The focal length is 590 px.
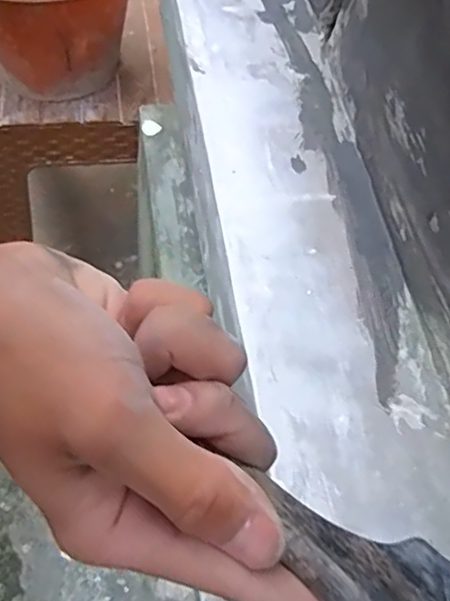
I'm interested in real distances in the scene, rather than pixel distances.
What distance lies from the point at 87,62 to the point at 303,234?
0.64 metres

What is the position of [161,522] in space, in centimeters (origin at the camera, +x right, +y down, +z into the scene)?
(-1.8, 6.2, 17.1)

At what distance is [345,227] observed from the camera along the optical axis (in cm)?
31.5

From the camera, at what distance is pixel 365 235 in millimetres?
315

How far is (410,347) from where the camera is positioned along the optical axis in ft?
0.94

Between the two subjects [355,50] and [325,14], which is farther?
[325,14]

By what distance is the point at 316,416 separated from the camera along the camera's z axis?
266 mm

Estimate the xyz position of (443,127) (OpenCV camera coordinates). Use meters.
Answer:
(0.095, -0.076, 0.256)

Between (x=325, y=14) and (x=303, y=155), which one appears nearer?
(x=303, y=155)

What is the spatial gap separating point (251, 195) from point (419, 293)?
0.10 meters

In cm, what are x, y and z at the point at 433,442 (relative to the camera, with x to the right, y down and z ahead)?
(9.1, 6.2, 26.8)

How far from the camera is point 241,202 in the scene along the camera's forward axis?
1.024 ft

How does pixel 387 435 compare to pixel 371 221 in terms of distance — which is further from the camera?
pixel 371 221

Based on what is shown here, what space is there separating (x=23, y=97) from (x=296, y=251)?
0.68 meters

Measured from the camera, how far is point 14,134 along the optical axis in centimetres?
81.4

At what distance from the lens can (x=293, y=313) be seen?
0.943 feet

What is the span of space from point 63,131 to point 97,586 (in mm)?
688

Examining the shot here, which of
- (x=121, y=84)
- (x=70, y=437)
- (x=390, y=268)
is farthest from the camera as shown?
(x=121, y=84)

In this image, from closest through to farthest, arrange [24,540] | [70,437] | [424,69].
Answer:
1. [70,437]
2. [424,69]
3. [24,540]

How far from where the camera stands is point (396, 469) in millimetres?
260

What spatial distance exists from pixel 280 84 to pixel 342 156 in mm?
64

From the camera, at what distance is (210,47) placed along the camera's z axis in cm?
36.4

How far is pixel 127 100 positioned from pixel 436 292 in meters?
0.68
